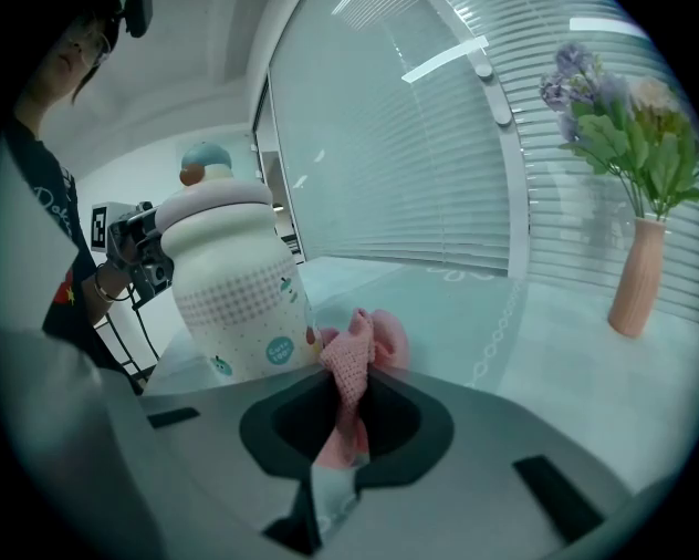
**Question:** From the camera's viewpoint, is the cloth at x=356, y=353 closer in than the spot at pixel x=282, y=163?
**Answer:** yes

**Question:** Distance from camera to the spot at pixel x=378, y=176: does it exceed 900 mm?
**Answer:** no

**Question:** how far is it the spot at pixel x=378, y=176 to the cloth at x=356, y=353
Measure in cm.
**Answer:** around 49.0 cm

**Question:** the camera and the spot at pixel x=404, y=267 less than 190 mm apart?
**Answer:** no

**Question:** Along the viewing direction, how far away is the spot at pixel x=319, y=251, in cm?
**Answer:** around 95.0 cm

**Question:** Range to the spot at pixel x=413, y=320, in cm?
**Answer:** around 21.2 cm

